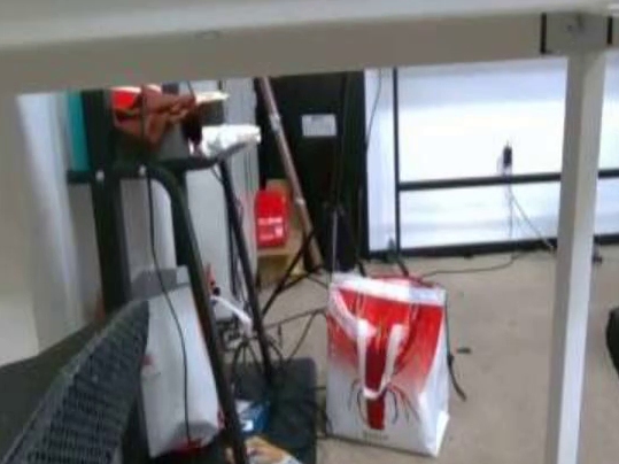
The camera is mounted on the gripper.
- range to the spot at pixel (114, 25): 0.26 meters.
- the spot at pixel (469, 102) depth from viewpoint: 2.92 meters.
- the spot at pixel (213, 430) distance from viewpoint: 1.18 meters.
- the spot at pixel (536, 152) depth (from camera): 2.94 meters.
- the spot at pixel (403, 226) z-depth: 2.98 meters.
